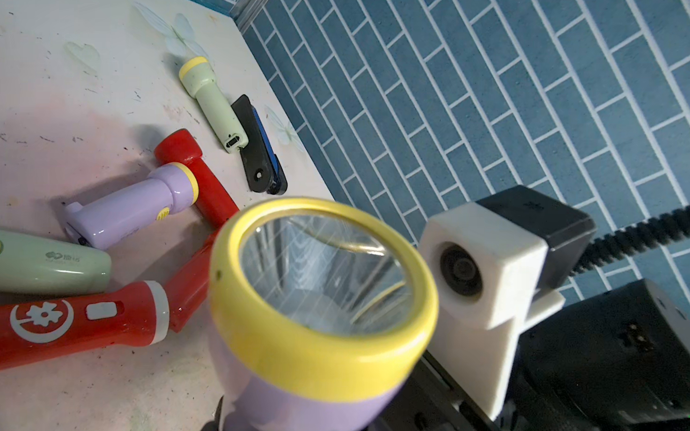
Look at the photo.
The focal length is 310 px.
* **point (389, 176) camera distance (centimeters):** 69.2
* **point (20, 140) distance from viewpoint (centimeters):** 22.4
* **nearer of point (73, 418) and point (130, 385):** point (73, 418)
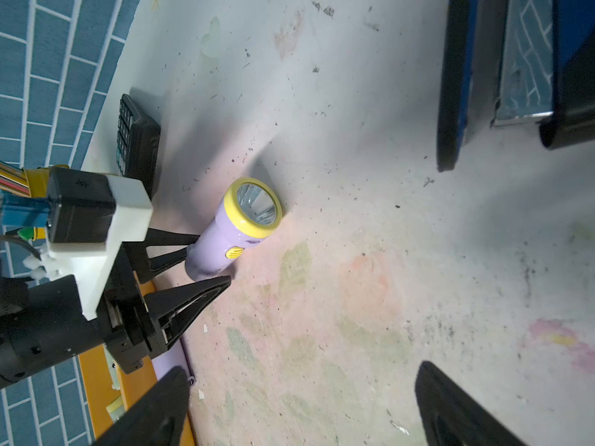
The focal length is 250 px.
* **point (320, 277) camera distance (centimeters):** 19.2
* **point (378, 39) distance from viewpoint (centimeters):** 15.4
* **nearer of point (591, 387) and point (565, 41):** point (565, 41)
